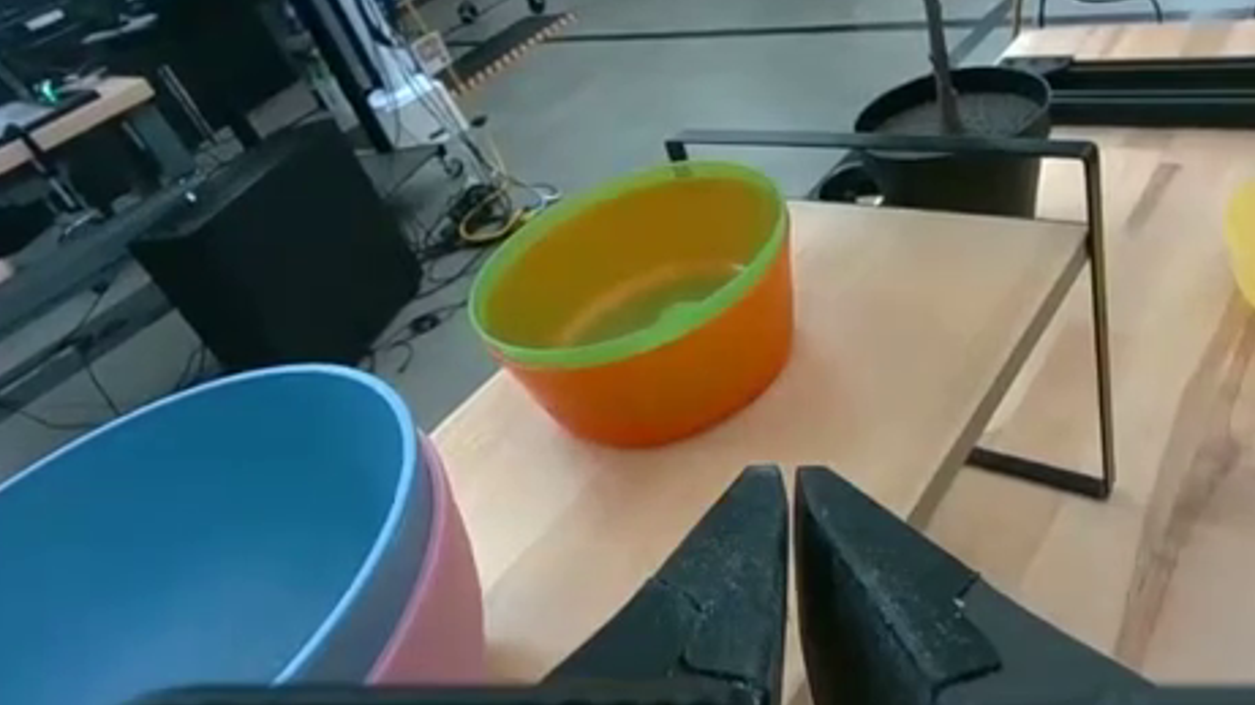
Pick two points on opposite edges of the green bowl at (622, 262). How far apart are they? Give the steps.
Physical span ~ 11.7 cm
Opposite edges: (485, 337), (778, 191)
Apparent span = sqrt((778 - 485)**2 + (337 - 191)**2) = 327 px
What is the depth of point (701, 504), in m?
0.28
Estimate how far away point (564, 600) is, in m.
0.27
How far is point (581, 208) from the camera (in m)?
0.36
